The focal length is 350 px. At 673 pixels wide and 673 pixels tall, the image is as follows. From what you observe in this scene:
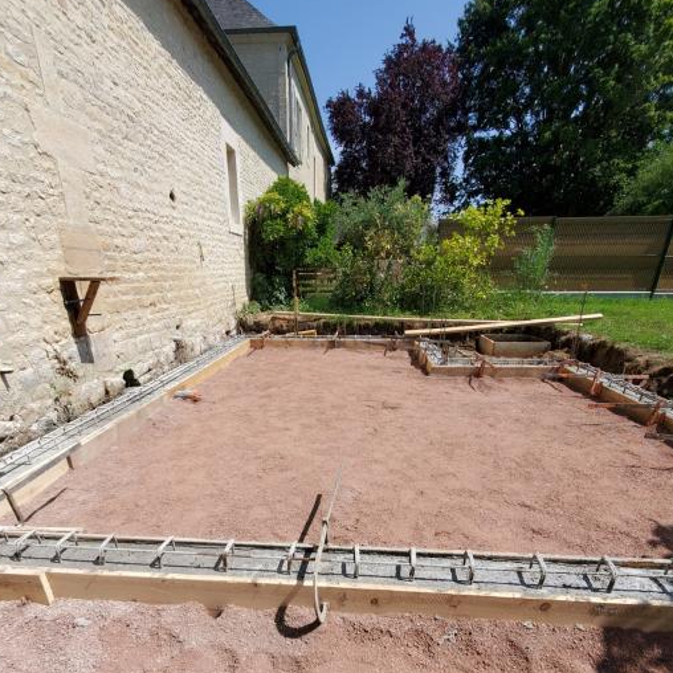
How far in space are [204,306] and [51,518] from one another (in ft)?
14.8

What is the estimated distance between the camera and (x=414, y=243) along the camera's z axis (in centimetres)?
836

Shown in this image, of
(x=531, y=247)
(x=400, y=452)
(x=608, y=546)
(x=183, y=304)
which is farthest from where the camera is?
(x=531, y=247)

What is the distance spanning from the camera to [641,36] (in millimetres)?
14449

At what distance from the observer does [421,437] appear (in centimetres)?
343

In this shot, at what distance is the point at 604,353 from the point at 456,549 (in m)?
4.97

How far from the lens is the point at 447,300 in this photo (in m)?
8.10

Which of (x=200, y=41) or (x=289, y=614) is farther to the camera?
(x=200, y=41)

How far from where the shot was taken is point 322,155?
2208 centimetres

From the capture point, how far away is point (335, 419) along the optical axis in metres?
3.81

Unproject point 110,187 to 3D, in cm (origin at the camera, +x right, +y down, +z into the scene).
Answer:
(-261, -172, 390)

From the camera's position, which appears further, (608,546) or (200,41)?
(200,41)

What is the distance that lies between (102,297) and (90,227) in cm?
75

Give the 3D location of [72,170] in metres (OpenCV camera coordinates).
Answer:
(-2.63, -1.65, 3.33)

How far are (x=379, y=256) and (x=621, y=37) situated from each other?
15.1m

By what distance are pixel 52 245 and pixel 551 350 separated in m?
7.40

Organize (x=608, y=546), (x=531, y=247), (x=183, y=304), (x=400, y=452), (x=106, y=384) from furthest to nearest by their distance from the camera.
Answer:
(x=531, y=247) > (x=183, y=304) > (x=106, y=384) > (x=400, y=452) > (x=608, y=546)

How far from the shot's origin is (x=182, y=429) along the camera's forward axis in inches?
140

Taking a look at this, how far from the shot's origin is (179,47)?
5.37 m

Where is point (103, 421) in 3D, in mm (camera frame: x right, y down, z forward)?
(-2275, 829, 3305)

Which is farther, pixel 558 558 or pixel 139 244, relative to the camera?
pixel 139 244

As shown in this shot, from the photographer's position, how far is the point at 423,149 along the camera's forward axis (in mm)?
18012

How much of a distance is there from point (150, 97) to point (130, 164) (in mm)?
1158
